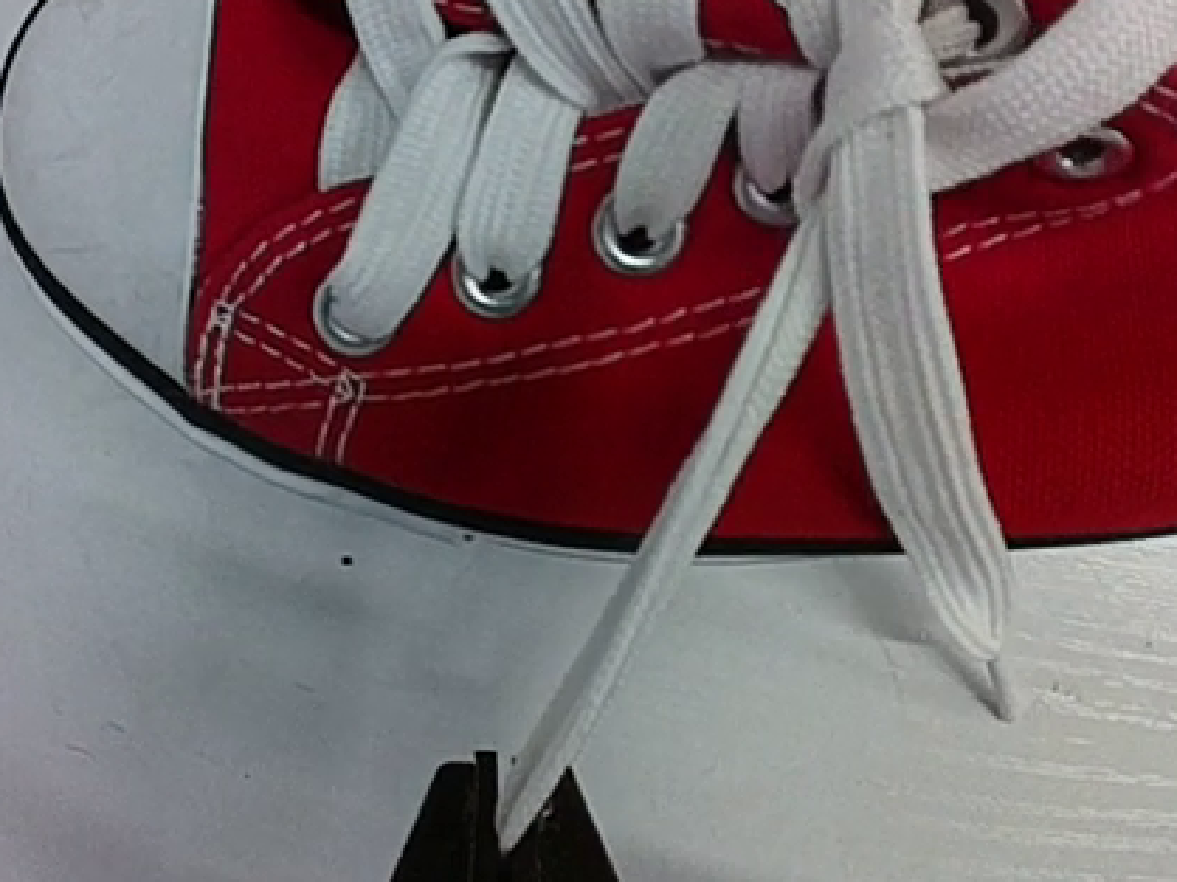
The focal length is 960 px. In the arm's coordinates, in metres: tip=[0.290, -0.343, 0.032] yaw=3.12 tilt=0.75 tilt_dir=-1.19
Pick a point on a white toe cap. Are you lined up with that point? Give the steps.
White toe cap: pixel (102, 97)
Going straight down, the gripper lands at: (598, 731)
Offset right in the picture ≈ -0.052 m
Offset up in the picture ≈ 0.083 m
Picture right, in the arm's axes = (cos(yaw), sin(yaw)) = (cos(3.12), sin(3.12)) = (-1.000, 0.022)
Picture up, in the arm's axes = (-sin(yaw), cos(yaw)) = (-0.022, -1.000)
Move = offset right · picture right + offset up · picture up = -0.052 · (-1.000, 0.022) + 0.083 · (-0.022, -1.000) = (0.050, -0.084) m
New position = tip + move = (0.290, -0.343) + (0.050, -0.084) = (0.340, -0.427) m
Distance to move = √(0.050² + (-0.084)²) = 0.098 m
Lined up (within 0.02 m)? 0.098 ≥ 0.02, so no
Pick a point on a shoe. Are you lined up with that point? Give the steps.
Shoe: pixel (879, 181)
Going straight down, the gripper lands at: (598, 731)
Offset right in the picture ≈ 0.040 m
Offset up in the picture ≈ 0.055 m
Picture right, in the arm's axes = (cos(yaw), sin(yaw)) = (cos(3.12), sin(3.12)) = (-1.000, 0.022)
Picture up, in the arm's axes = (-sin(yaw), cos(yaw)) = (-0.022, -1.000)
Move = offset right · picture right + offset up · picture up = 0.040 · (-1.000, 0.022) + 0.055 · (-0.022, -1.000) = (-0.041, -0.054) m
New position = tip + move = (0.290, -0.343) + (-0.041, -0.054) = (0.249, -0.397) m
Distance to move = √((-0.041)² + (-0.054)²) = 0.068 m
Lined up (within 0.02 m)? 0.068 ≥ 0.02, so no
